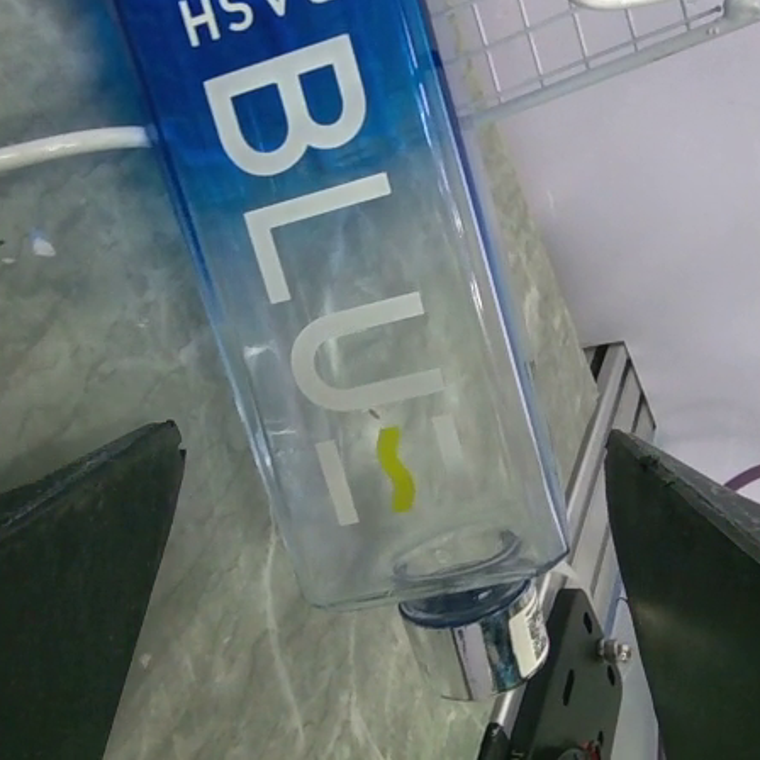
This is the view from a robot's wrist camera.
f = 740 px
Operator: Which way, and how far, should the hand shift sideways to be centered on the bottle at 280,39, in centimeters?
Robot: 2.0 cm left, approximately.
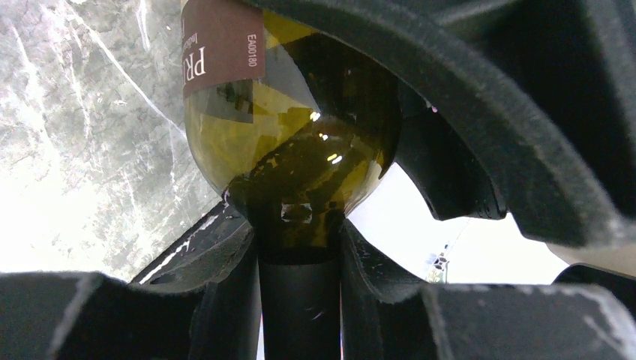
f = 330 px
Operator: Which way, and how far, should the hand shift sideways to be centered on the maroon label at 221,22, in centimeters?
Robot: 1.8 cm left, approximately.
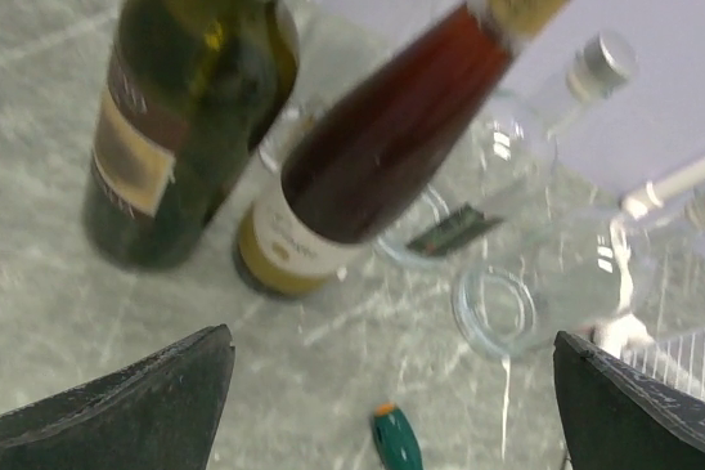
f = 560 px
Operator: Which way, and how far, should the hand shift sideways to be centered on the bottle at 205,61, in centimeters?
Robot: 7.5 cm left, approximately.
